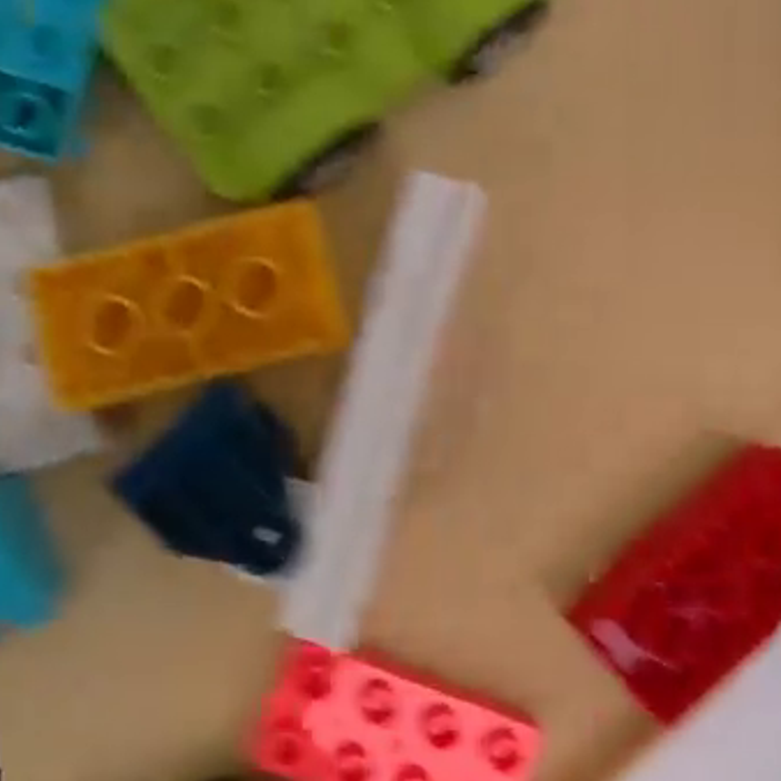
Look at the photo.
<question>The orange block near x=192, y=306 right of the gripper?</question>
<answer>no</answer>
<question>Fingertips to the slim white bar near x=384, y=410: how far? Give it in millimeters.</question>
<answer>Approximately 95 mm.</answer>
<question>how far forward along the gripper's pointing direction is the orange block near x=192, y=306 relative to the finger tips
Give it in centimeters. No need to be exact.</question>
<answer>Roughly 12 cm ahead of the tips.</answer>
